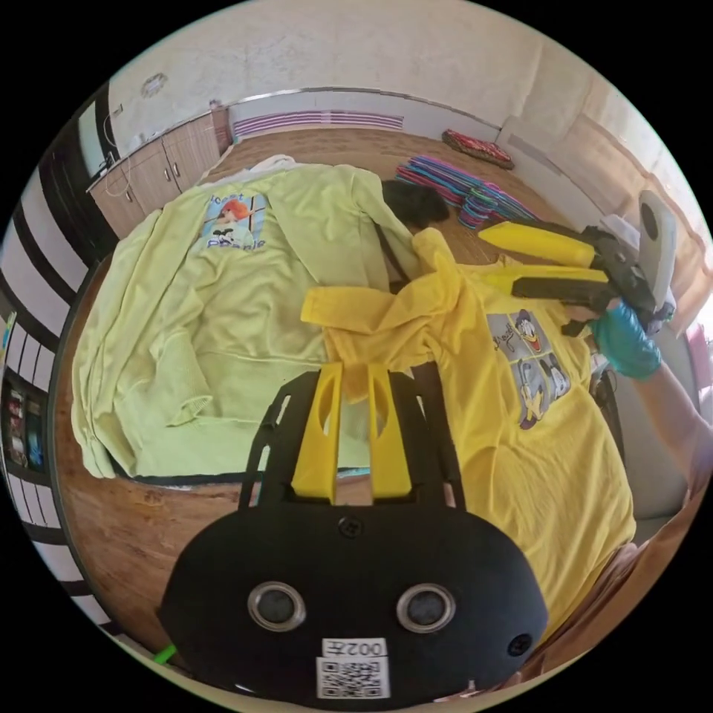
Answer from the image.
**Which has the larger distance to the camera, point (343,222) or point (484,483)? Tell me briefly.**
Point (343,222), it's more distant.

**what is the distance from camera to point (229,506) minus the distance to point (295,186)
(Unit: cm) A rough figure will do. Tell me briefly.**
I'd say 29 cm.

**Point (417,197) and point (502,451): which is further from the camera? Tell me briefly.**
Point (417,197) is the more distant one.

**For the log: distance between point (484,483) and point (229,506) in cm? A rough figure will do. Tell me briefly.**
92 cm

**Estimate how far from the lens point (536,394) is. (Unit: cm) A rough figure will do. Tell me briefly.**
27 cm.

